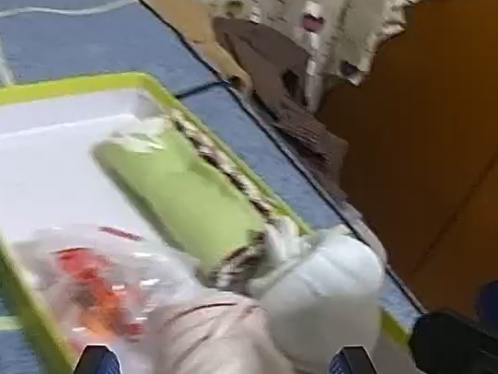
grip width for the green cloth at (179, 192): 4.5 cm.
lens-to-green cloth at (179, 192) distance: 30.4 cm.
